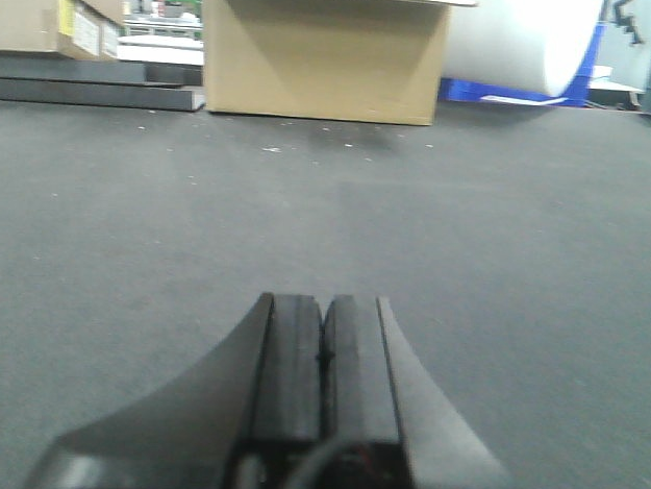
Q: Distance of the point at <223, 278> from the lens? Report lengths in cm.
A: 41.6 centimetres
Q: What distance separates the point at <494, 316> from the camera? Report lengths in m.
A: 0.400 metres
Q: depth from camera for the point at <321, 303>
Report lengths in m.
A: 0.395 metres
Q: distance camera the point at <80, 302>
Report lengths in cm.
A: 36.7 centimetres
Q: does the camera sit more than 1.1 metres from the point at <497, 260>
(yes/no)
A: no
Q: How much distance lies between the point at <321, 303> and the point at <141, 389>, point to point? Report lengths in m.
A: 0.148 metres
